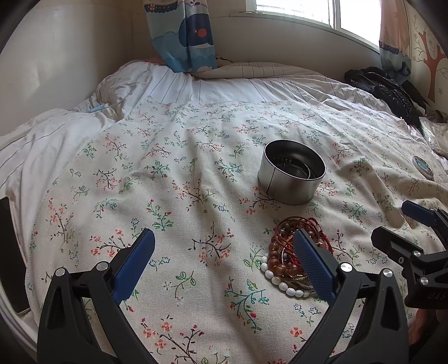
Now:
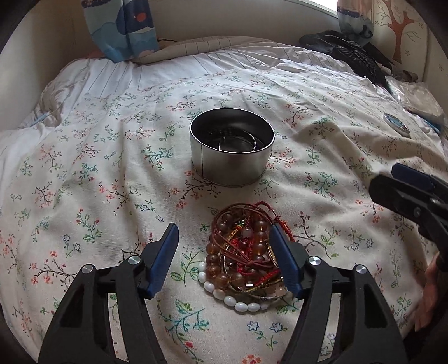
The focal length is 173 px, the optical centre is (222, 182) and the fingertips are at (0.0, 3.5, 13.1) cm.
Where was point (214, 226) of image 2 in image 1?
[276, 230]
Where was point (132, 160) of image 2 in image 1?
[207, 168]
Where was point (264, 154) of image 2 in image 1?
[316, 183]
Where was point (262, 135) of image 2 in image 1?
[314, 168]
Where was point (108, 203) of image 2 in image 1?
[181, 200]
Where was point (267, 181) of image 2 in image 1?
[315, 204]
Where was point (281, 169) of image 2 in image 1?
[325, 197]
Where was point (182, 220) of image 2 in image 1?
[249, 224]
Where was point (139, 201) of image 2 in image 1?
[217, 203]
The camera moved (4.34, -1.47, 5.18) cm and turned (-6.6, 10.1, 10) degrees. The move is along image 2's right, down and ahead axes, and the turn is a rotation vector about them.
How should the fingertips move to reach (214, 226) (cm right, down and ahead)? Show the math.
Same point in image 1: (276, 230)
Lens distortion: too large to triangulate
Estimated depth ≈ 15.3 cm
Right of the camera = (x - centre x) * depth / focal length = (214 - 222) * 15.3 / 173 = -0.7 cm
Down from the camera = (y - centre y) * depth / focal length = (226 - 182) * 15.3 / 173 = 3.9 cm
Offset = (right, down, depth) - fingertips = (-0.7, 3.9, 15.3) - (0.0, 3.5, 13.1) = (-0.7, 0.4, 2.2) cm
Between the fingers? no
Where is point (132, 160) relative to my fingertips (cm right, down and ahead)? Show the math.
Same point in image 1: (207, 168)
Lens distortion: too large to triangulate
Estimated depth ≈ 20.8 cm
Right of the camera ≈ -12.1 cm
Down from the camera ≈ -2.9 cm
Offset = (right, down, depth) - fingertips = (-12.1, -2.9, 20.8) - (0.0, 3.5, 13.1) = (-12.1, -6.4, 7.7) cm
Between the fingers? no
